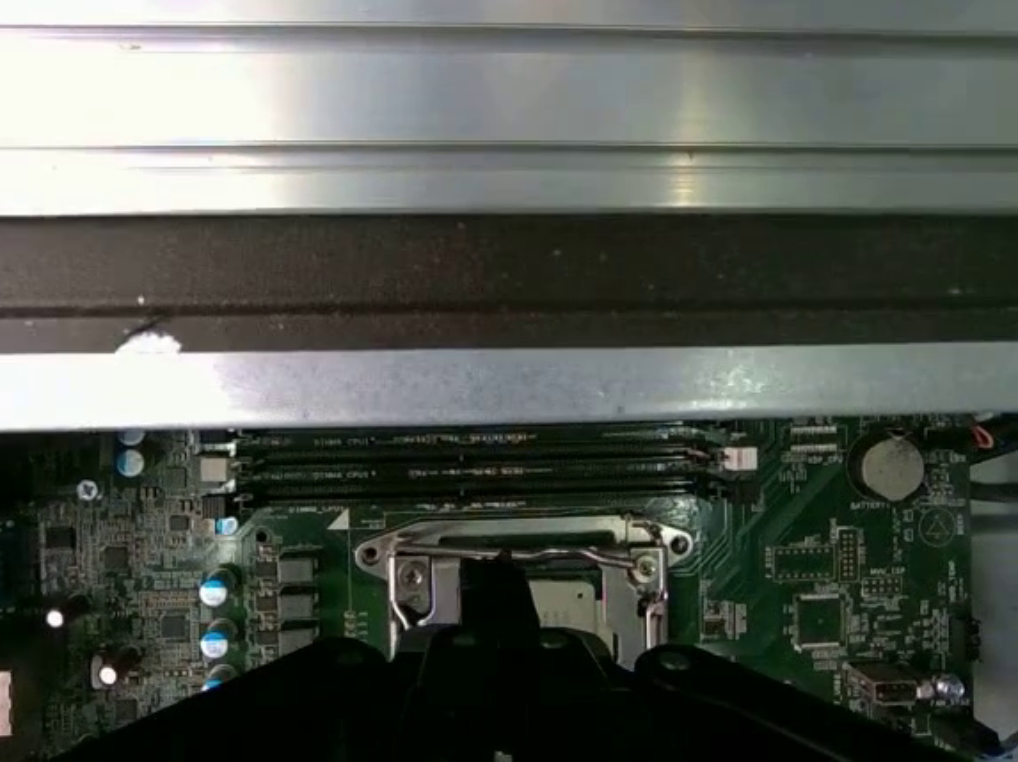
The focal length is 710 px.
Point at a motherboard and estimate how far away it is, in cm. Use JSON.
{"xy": [800, 549], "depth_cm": 21.8}
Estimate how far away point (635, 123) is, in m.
0.242
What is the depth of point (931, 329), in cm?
6.4
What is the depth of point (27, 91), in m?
0.231
